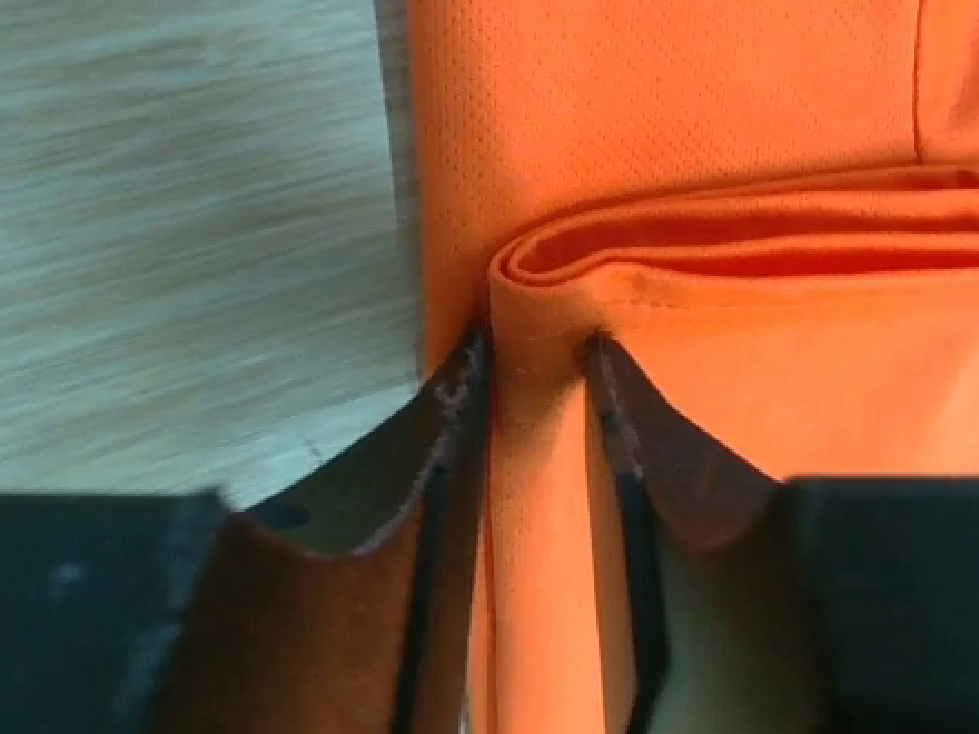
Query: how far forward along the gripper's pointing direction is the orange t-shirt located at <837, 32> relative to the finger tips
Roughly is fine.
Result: 0.04 meters
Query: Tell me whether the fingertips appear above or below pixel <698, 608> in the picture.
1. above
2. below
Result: 1
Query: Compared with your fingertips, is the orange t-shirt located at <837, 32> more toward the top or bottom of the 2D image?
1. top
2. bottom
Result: 1
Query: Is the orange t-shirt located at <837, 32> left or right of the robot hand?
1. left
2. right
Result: 2
